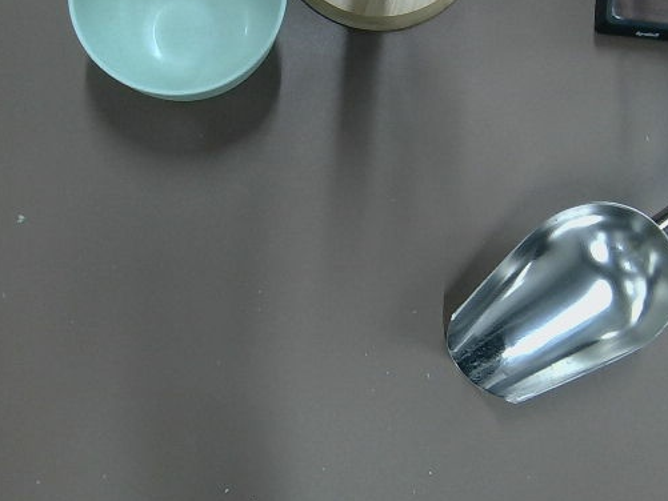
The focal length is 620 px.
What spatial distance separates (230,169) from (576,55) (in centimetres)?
25.9

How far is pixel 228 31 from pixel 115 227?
15.6cm

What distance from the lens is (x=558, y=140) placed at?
43.6 centimetres

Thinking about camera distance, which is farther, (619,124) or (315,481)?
(619,124)

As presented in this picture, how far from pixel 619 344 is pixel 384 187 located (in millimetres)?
181

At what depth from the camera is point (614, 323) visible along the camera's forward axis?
399 millimetres

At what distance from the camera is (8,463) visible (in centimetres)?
39.8

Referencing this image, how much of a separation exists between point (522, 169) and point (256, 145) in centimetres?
18.5

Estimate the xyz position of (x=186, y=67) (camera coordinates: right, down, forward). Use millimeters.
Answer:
(-102, -126, 419)

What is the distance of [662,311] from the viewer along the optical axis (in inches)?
15.31

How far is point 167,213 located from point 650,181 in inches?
13.19

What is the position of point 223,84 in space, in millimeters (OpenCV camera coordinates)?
(-67, -101, 371)

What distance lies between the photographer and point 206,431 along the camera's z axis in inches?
15.97

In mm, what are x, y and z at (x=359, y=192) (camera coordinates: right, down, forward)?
(17, -40, 426)

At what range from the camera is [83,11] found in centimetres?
37.8

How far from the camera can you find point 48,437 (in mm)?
400

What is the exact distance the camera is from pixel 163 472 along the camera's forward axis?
402 mm

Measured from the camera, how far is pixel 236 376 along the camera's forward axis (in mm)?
410

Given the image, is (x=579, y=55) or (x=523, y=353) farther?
(x=579, y=55)

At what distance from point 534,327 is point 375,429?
123mm

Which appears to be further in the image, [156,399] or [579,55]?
[579,55]
